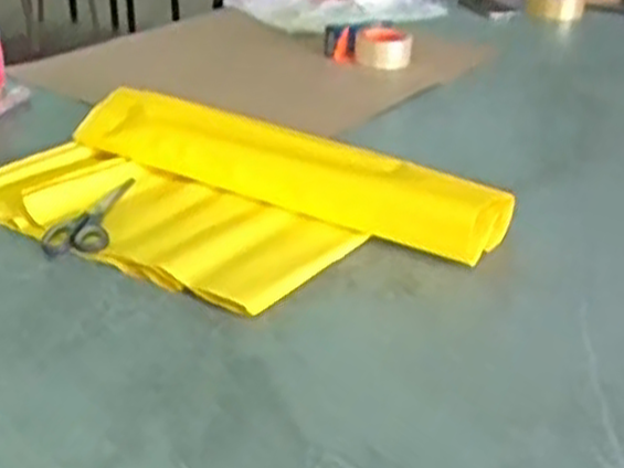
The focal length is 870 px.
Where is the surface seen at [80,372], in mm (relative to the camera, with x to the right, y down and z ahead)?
(-208, 124, 781)

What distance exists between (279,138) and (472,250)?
28.4cm

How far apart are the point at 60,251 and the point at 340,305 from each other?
0.323 m

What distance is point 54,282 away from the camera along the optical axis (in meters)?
0.931

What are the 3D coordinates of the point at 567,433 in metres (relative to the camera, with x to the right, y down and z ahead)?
(0.220, 0.172, 0.747)

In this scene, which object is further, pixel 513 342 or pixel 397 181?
pixel 397 181

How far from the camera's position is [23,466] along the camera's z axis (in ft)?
2.262

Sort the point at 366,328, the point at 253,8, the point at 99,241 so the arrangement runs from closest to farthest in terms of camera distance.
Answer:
1. the point at 366,328
2. the point at 99,241
3. the point at 253,8

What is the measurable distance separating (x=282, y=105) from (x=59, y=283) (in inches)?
33.77

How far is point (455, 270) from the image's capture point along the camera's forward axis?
38.73 inches

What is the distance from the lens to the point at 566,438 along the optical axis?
2.435 feet

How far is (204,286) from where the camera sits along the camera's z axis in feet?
2.967

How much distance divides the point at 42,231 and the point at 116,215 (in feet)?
0.290

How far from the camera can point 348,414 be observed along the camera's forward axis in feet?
2.462

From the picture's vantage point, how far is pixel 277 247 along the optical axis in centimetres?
95.4

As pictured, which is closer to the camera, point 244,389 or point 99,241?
point 244,389

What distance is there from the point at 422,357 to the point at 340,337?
0.284ft

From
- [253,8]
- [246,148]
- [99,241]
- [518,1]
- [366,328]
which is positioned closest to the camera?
[366,328]

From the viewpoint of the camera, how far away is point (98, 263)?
3.146 feet

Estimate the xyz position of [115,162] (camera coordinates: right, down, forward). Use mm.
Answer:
(-265, -96, 1173)

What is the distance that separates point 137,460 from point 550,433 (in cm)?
34.9

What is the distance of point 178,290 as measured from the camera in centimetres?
91.1
